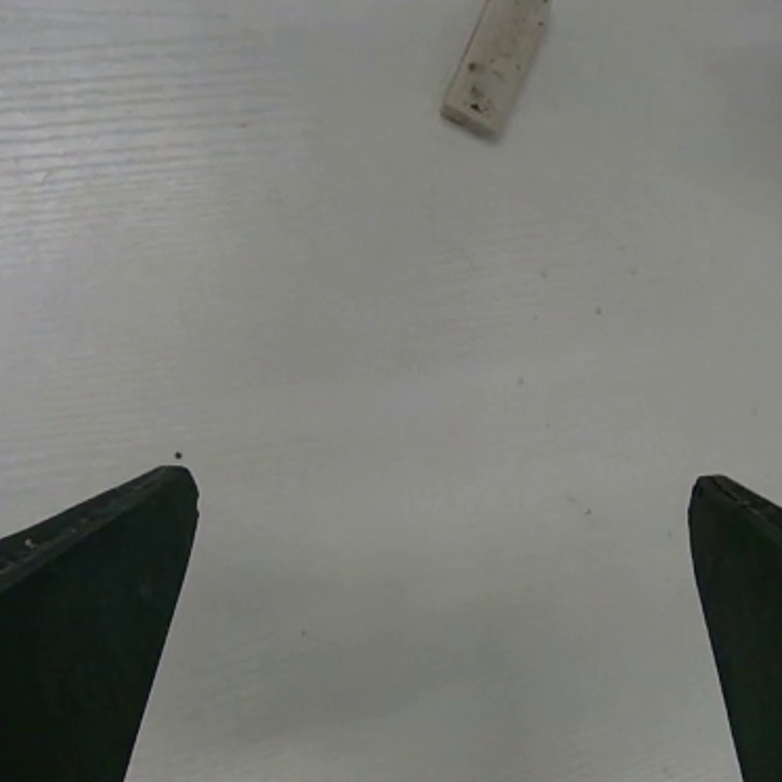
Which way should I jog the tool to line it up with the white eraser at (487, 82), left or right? right
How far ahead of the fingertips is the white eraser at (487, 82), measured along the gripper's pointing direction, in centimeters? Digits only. 17.2
